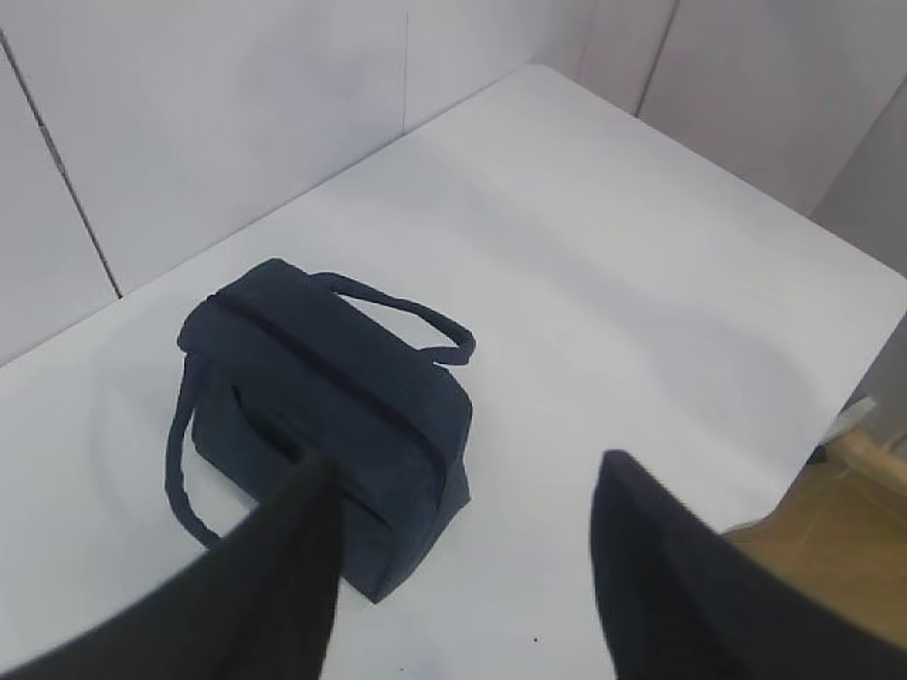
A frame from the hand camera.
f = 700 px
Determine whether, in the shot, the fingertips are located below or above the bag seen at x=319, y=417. In the shot, the fingertips are below the bag seen at x=319, y=417.
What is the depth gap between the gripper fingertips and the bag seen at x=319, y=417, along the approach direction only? Around 303 millimetres to go.
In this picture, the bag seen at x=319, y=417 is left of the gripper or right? Left for the bag seen at x=319, y=417.
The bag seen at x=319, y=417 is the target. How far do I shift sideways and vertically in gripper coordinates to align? It's 93 millimetres to the left and 149 millimetres down.
